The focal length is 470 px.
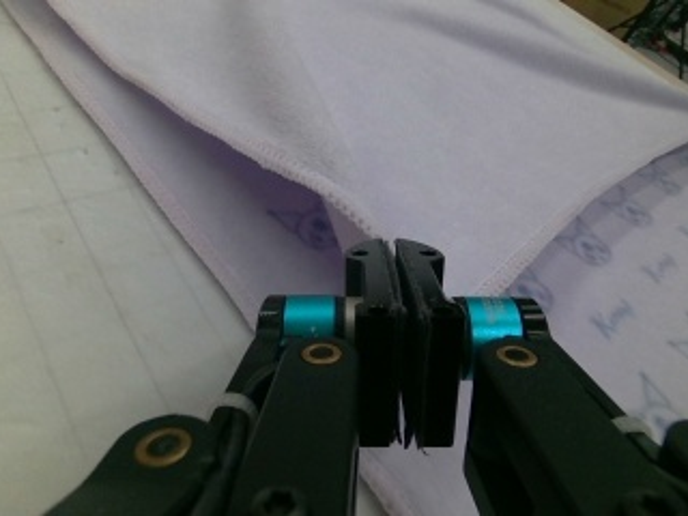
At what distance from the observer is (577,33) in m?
0.410

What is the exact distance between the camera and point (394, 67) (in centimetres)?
26.5

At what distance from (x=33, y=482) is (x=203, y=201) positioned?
96 mm

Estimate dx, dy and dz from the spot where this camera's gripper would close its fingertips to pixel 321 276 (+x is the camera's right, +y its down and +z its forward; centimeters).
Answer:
(-1.7, -0.1, 4.4)

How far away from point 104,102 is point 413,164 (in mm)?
130

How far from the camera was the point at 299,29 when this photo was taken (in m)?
0.260

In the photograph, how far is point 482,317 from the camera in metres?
0.082

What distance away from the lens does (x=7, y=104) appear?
0.551 ft

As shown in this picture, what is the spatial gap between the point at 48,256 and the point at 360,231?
0.298ft

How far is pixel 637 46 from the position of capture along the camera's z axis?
2.495m

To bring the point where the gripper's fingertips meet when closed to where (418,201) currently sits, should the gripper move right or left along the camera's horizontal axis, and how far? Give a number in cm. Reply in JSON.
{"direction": "right", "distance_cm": 2.1}

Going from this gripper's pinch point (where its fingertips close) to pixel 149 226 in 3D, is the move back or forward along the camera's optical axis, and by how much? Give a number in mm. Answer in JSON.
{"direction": "forward", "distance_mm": 39}

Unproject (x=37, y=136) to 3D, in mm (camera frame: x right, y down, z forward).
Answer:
(-107, -42, 162)

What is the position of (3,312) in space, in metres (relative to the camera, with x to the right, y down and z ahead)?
(-0.089, 0.014, 0.121)

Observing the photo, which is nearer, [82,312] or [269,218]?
[82,312]

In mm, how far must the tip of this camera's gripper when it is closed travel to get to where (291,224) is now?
66

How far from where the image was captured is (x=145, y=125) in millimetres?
180

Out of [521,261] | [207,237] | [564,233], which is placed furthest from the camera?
[564,233]

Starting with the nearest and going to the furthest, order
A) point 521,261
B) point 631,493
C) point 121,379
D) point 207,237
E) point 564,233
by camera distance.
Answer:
point 631,493, point 121,379, point 207,237, point 521,261, point 564,233

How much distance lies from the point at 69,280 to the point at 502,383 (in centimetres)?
12.1

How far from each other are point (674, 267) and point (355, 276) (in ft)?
0.658

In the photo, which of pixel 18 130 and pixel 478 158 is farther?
pixel 478 158

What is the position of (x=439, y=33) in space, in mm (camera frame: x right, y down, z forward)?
(64, -150, 310)

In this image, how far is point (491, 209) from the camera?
203mm

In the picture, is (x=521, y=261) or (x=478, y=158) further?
(x=478, y=158)

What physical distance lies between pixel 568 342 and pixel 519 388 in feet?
0.402

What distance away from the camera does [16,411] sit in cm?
10.8
